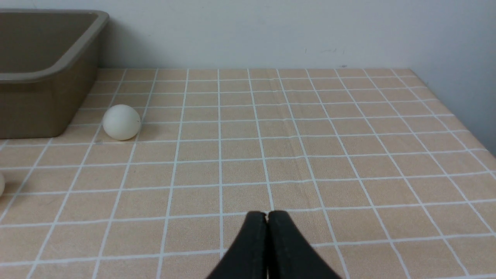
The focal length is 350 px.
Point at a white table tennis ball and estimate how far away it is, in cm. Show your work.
Position in the image: (121, 116)
Endpoints: (121, 104), (121, 140)
Apparent size = 140 - 104 = 36 px
Real size ~ 4.0 cm
Depth = focal length * real size / apparent size = 350 * 4.0 / 36 = 38.9 cm
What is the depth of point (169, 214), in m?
0.32
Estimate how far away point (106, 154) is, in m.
0.39
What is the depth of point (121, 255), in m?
0.29
